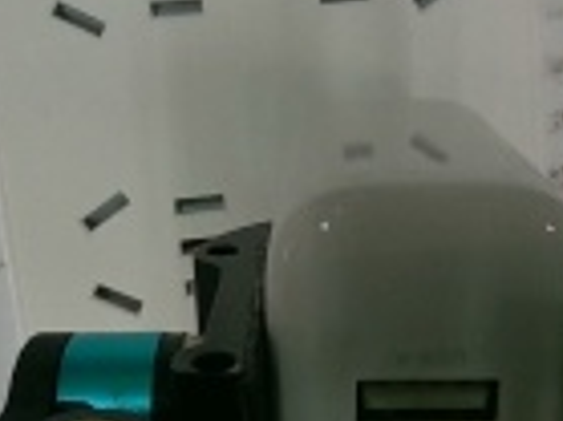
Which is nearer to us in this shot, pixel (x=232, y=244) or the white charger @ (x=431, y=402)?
the white charger @ (x=431, y=402)
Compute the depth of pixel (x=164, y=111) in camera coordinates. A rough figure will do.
14 centimetres
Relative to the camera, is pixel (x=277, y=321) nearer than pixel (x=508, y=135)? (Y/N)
Y
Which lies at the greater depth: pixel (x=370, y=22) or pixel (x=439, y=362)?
pixel (x=370, y=22)
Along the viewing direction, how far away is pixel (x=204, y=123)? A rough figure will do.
14 centimetres
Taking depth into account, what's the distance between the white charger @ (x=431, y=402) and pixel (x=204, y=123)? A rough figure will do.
6 centimetres
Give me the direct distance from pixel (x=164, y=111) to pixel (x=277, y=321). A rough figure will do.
6 centimetres
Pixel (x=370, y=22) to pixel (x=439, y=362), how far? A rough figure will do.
7 centimetres
